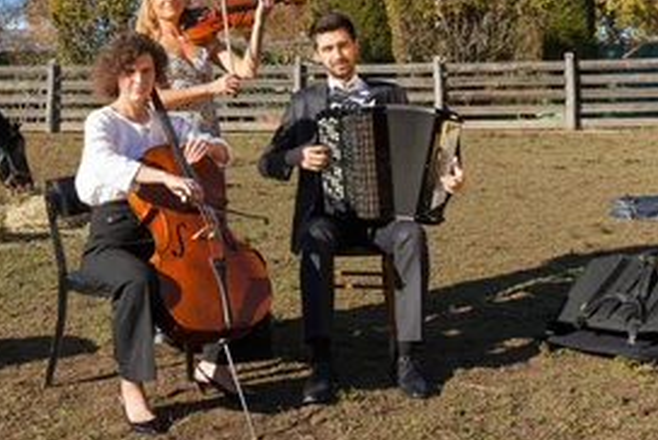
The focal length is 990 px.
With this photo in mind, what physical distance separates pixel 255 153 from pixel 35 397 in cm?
1056

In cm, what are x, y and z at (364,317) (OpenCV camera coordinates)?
(18, 52, 549)

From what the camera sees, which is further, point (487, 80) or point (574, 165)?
point (487, 80)

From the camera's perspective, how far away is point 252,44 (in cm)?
511

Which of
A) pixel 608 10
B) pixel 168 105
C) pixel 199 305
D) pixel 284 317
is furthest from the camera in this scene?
pixel 608 10

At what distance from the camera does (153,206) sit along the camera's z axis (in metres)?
3.74

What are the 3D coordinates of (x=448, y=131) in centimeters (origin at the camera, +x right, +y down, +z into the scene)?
(50, -38, 425)

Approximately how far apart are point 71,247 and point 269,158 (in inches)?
134

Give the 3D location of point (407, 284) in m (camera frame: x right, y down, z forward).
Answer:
(0.32, 0.26, 4.30)

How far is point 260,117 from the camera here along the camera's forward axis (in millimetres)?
18060

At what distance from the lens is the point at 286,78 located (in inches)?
704

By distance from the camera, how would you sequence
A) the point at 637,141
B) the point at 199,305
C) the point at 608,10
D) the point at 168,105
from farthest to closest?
the point at 608,10
the point at 637,141
the point at 168,105
the point at 199,305

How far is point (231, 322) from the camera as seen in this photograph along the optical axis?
3.71m

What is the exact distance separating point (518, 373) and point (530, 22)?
608 inches

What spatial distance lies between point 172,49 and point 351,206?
1261 mm

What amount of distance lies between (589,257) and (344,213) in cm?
321

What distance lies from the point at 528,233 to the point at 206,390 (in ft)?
14.7

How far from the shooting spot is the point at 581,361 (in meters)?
4.66

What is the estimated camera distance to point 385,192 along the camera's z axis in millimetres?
4395

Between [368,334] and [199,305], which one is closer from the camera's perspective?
[199,305]

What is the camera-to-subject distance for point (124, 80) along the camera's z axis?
3833 millimetres

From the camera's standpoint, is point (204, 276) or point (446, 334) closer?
point (204, 276)

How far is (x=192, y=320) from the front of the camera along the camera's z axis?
12.0 feet
